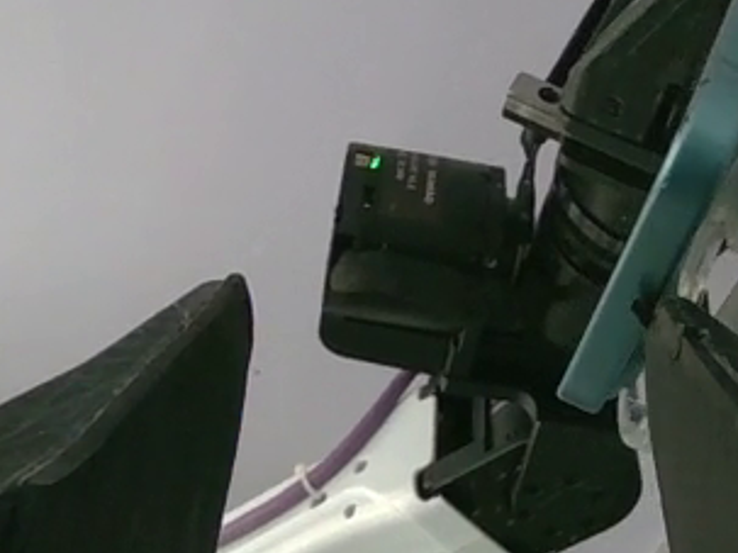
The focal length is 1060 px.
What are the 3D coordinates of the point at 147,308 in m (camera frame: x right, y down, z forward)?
(-0.158, 0.021, 0.782)

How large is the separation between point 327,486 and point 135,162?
367mm

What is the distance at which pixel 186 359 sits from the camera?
0.388 ft

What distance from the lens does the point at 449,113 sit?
69.8 centimetres

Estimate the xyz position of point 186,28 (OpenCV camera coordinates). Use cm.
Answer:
(-11.5, -15.9, 67.2)

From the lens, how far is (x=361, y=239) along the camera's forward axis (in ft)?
1.133

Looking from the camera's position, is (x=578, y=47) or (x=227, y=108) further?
(x=227, y=108)

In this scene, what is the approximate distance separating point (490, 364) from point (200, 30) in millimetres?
396

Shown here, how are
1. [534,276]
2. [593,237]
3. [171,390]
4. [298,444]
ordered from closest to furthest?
[171,390] → [593,237] → [534,276] → [298,444]

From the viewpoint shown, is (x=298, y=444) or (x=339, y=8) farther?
(x=298, y=444)

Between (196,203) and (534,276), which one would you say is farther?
(196,203)

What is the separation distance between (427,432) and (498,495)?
36 mm

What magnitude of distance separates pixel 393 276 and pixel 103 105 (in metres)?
0.417

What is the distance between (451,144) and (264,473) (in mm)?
319

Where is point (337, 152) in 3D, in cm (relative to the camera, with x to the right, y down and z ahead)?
(-2.0, -8.5, 71.6)

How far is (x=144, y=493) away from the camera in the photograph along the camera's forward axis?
0.346 feet

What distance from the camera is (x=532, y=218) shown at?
0.343 meters

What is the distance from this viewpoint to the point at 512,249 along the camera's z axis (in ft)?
1.121

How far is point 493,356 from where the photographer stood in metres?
0.354

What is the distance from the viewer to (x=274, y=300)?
0.776 m

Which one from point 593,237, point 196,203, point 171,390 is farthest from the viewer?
point 196,203

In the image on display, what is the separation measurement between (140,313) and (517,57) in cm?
32.9

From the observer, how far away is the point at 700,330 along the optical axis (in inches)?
4.67
